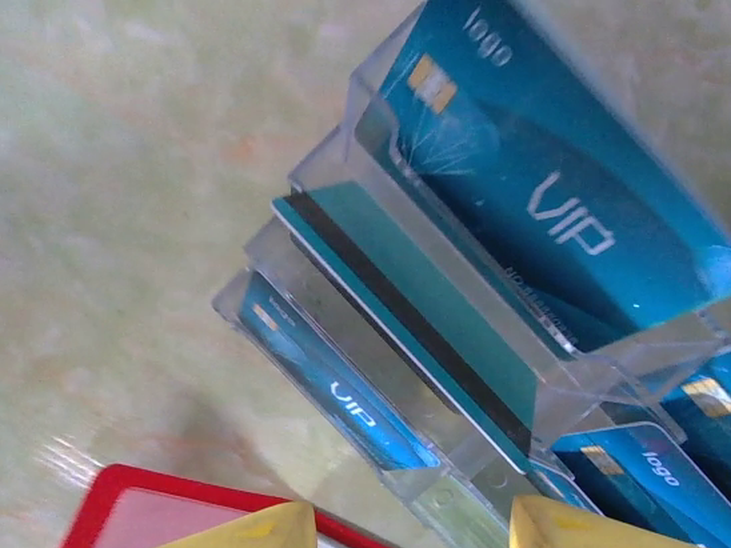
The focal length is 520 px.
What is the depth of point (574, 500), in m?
0.154
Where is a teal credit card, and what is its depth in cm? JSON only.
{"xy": [615, 252], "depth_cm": 11.5}
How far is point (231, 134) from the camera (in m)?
0.207
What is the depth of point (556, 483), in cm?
15.5
